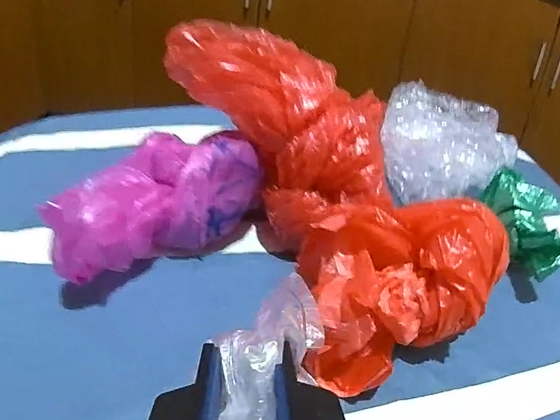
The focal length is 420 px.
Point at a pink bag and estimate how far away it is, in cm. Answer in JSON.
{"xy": [160, 203], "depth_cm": 20.7}
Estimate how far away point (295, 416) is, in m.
0.087
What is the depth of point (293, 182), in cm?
21.3
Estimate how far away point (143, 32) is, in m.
1.079
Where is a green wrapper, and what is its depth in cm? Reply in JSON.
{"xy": [522, 217], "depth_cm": 23.5}
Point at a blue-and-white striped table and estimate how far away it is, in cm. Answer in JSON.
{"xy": [11, 339], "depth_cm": 17.6}
